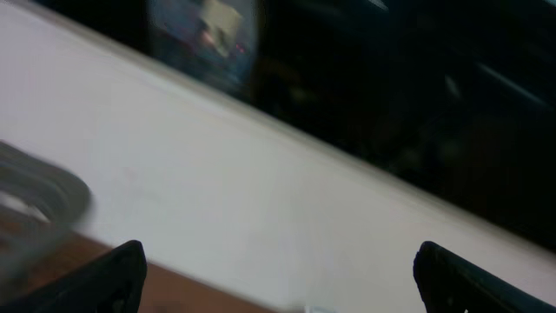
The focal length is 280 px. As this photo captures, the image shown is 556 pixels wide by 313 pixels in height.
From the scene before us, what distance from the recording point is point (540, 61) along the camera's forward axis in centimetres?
58.0

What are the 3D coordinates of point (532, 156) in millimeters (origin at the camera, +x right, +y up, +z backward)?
(563, 0, -622)

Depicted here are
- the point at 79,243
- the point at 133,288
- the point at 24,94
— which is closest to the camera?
the point at 133,288

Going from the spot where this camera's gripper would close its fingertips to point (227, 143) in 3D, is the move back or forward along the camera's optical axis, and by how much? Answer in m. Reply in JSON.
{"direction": "forward", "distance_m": 0.443}

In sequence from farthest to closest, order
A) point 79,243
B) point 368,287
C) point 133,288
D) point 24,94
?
point 368,287 → point 79,243 → point 24,94 → point 133,288

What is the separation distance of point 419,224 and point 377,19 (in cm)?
43.2

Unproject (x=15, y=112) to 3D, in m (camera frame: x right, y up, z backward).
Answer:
(-0.488, 0.082, -0.514)

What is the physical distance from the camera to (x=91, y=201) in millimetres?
561

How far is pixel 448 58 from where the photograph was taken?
57.8 centimetres

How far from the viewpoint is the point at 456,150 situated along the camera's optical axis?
2.017 ft

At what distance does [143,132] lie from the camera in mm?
528

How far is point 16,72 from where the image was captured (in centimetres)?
49.7

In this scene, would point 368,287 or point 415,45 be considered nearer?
point 415,45

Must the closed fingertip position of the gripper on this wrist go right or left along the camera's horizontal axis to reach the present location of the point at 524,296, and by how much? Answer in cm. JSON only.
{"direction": "right", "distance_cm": 5.3}

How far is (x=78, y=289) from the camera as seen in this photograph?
6.5cm

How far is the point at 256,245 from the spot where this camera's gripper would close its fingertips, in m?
0.53

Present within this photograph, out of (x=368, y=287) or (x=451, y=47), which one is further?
(x=368, y=287)

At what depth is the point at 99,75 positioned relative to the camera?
502 mm

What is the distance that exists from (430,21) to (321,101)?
270 millimetres

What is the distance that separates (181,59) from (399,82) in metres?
0.44

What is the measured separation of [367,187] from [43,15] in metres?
0.67

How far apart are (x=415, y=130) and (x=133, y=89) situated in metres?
0.57

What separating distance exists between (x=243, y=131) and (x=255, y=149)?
0.04m

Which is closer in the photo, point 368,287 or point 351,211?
point 351,211

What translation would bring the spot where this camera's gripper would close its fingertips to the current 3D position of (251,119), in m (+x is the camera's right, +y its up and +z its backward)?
(-0.053, 0.104, -0.436)

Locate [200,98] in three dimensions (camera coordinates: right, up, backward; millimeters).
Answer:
(-147, 107, -518)

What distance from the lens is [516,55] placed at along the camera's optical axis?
577 mm
